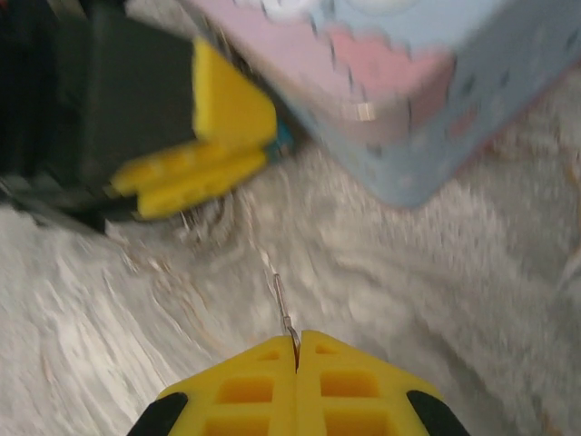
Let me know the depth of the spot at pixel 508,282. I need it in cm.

12.4 centimetres

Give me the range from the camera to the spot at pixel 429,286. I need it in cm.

13.4 centimetres

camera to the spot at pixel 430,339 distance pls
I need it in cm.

12.8 centimetres

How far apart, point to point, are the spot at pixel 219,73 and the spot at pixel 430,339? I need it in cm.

12.0 centimetres

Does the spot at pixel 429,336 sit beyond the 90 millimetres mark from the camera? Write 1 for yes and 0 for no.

1

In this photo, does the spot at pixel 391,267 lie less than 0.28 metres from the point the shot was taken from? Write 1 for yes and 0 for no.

1

